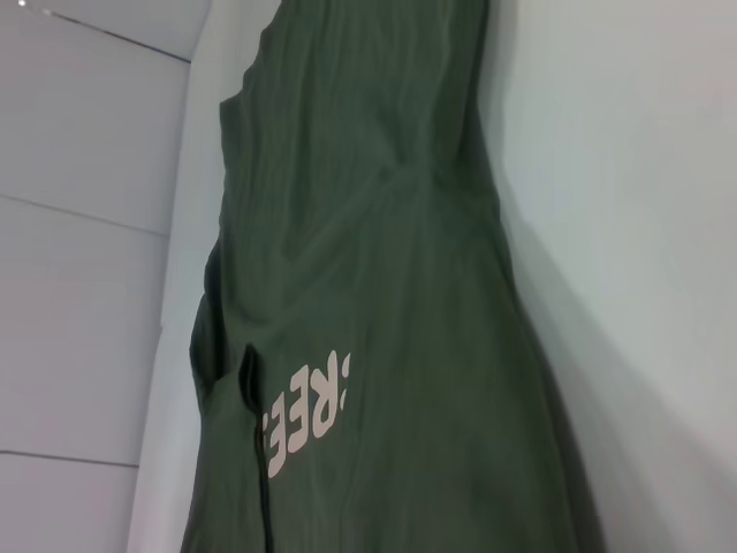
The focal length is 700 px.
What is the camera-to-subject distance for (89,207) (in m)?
1.192

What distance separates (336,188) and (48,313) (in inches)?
29.83

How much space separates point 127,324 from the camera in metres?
1.132

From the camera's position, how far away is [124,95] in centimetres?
132.9

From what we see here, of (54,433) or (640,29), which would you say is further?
(54,433)

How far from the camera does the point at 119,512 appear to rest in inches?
39.44

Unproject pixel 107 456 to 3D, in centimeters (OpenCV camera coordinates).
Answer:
(-39.0, 25.7, 102.7)

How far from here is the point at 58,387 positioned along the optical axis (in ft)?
3.402

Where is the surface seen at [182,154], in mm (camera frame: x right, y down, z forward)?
(-348, -227, 1267)

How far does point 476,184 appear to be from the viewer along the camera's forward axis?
350 millimetres

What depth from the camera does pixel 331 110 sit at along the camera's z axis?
1.792 ft

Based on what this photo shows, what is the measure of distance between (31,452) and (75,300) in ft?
0.801

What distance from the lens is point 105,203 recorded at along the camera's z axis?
121.1 cm

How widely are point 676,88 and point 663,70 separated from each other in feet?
0.035

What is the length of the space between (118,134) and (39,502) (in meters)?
0.658

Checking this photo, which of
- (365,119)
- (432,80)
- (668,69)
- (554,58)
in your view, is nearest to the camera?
(668,69)

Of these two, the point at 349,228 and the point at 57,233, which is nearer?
the point at 349,228

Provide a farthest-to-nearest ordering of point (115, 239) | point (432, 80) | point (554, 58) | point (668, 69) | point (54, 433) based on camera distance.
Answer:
point (115, 239)
point (54, 433)
point (432, 80)
point (554, 58)
point (668, 69)

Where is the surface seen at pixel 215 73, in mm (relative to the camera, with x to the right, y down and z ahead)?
(-254, -332, 1122)

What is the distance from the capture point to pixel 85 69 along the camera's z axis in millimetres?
1307

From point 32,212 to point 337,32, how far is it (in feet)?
2.520

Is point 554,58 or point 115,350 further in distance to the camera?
point 115,350

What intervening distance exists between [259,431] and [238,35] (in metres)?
0.678
